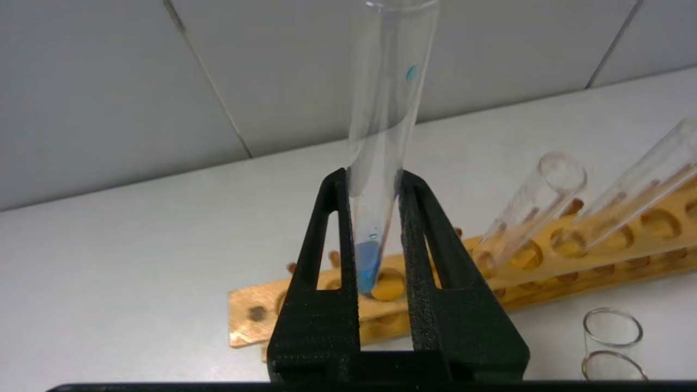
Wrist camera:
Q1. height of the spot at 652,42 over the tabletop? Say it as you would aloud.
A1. forty-five millimetres

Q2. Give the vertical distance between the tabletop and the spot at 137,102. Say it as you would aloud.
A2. ninety-eight millimetres

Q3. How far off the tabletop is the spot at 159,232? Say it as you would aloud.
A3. zero millimetres

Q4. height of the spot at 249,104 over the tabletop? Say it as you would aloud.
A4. sixty-six millimetres

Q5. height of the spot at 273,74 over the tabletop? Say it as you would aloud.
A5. ninety-four millimetres

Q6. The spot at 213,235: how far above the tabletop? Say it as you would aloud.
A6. zero millimetres

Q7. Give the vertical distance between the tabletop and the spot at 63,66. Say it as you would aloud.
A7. one hundred forty-eight millimetres

